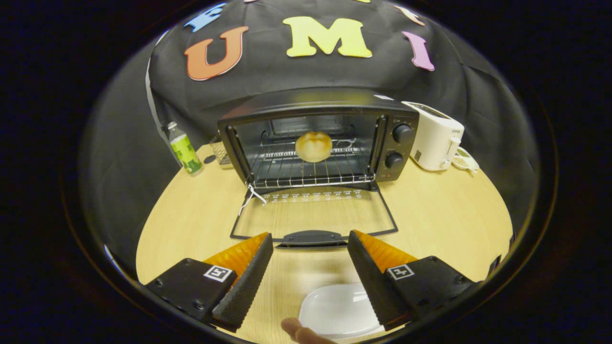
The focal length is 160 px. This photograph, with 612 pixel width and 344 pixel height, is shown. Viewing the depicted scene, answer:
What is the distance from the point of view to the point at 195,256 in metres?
0.202

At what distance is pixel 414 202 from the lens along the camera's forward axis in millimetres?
275

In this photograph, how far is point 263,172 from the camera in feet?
1.060

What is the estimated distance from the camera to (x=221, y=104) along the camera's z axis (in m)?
0.492

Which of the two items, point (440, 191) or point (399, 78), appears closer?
point (440, 191)

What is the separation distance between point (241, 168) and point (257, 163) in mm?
63

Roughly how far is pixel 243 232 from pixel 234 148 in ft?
0.569

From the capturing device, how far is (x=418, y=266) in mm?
62

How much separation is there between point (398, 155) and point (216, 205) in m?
0.400

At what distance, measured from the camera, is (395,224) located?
24.0 cm

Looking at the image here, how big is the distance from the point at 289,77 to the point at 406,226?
627mm

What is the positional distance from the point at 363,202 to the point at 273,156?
23.3 cm

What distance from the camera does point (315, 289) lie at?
16.9 cm

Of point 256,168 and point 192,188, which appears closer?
point 256,168

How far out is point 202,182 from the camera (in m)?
0.382

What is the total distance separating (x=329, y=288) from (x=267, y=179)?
0.252 metres

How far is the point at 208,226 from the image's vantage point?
0.263 metres

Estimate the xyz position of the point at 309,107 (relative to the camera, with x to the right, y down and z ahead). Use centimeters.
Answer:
(-0.1, -11.2, 19.6)

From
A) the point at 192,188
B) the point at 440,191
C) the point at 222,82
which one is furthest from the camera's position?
the point at 222,82

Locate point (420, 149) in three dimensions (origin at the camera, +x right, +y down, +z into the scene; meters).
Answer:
(0.293, -0.087, 0.335)

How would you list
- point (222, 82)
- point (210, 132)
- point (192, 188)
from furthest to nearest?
1. point (210, 132)
2. point (222, 82)
3. point (192, 188)

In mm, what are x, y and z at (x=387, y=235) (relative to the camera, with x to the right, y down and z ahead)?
(134, 113, 228)

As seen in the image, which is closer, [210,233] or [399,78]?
[210,233]
